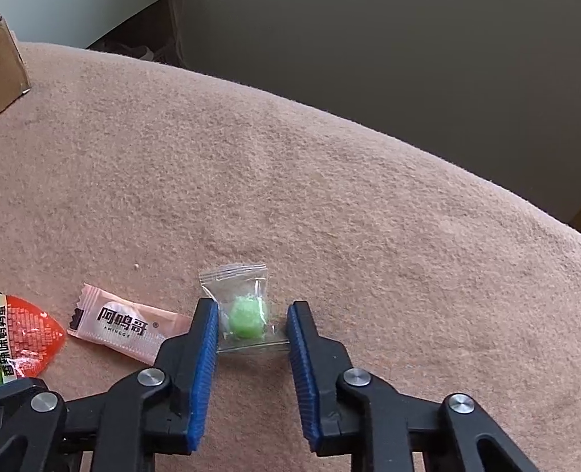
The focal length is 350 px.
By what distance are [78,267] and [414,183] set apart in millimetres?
160

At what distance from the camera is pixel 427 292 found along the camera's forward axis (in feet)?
0.450

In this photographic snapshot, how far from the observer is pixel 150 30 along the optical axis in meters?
0.623

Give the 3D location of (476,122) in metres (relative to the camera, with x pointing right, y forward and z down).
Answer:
(0.344, 0.552, -0.200)

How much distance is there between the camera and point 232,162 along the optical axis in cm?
16.3

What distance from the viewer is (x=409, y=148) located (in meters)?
0.177

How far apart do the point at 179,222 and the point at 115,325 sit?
0.171 feet

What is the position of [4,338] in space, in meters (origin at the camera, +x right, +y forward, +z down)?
(-0.105, 0.095, 0.041)

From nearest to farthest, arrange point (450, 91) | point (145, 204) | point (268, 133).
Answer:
point (145, 204)
point (268, 133)
point (450, 91)

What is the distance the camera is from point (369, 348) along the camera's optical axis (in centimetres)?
12.5

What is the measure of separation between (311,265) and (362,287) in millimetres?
22

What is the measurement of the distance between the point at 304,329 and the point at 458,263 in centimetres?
8.4

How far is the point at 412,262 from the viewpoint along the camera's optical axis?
14.3 centimetres

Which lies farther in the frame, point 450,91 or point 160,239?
point 450,91

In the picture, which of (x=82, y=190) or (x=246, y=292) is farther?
(x=82, y=190)

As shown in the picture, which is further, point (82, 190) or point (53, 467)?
point (82, 190)

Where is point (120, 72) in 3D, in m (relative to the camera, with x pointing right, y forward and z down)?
(-0.112, 0.196, -0.110)

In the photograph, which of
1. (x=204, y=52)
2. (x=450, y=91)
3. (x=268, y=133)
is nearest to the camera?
(x=268, y=133)

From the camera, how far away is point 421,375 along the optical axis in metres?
0.120

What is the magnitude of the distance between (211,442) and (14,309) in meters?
0.090

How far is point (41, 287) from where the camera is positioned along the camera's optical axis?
0.406ft

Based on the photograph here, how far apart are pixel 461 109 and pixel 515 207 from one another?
1.556 ft

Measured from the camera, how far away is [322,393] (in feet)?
0.250
